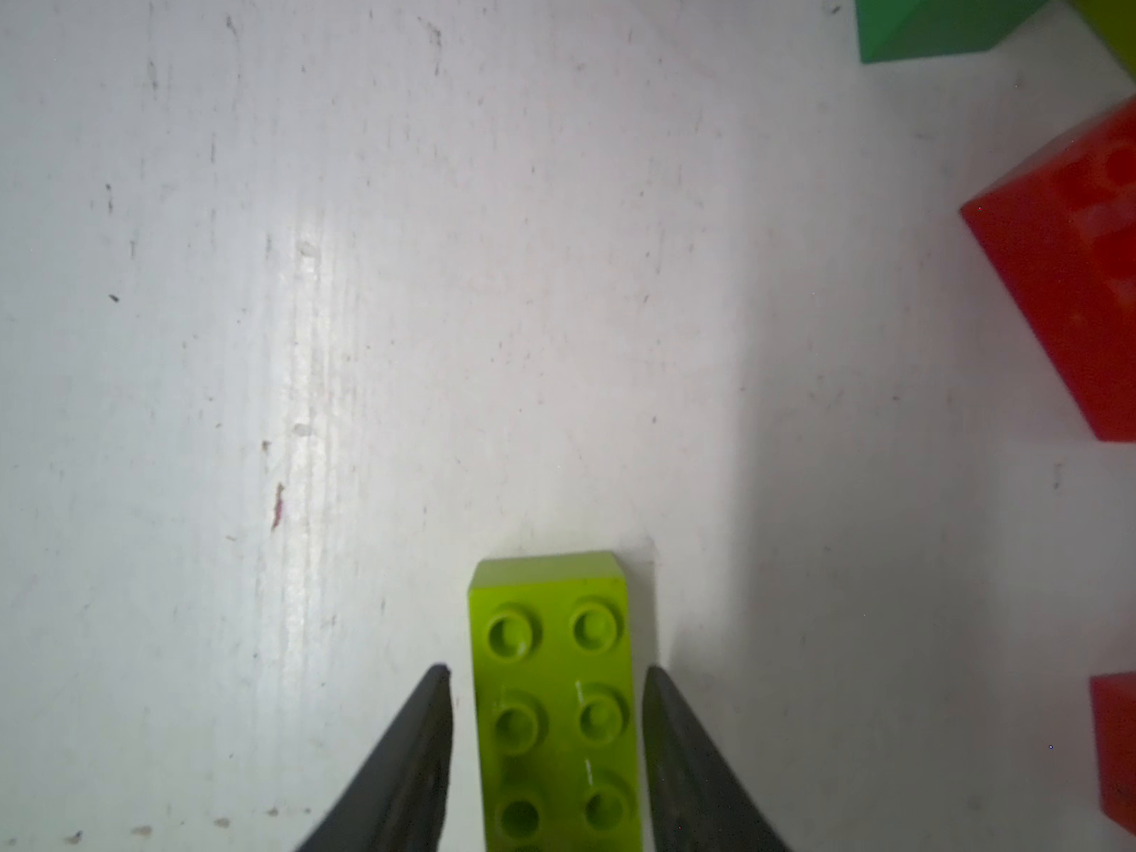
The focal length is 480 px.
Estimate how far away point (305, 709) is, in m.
0.11
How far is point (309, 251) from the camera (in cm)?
11.2
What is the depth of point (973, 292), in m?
0.12
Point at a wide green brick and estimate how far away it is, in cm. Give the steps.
Position in the image: (547, 605)
Edges: (476, 712), (632, 701)
Apparent span = sqrt((632 - 476)**2 + (712 - 701)**2) = 156 px
Real span ~ 3.0 cm
Distance = focal length * real span / apparent span = 480 * 3.0 / 156 = 9.2 cm
